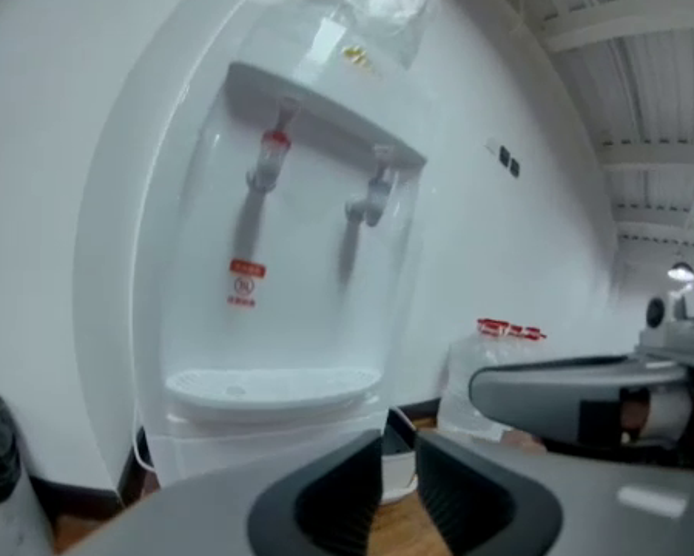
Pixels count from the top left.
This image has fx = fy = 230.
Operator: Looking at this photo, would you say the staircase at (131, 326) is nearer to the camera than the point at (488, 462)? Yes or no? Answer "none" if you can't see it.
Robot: none
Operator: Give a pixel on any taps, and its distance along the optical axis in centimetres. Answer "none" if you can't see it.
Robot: (267, 170), 18.5 centimetres
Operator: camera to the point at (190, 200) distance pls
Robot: 18.4 centimetres.
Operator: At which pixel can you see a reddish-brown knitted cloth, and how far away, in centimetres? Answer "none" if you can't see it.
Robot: none
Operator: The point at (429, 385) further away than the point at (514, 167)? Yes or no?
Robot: No.
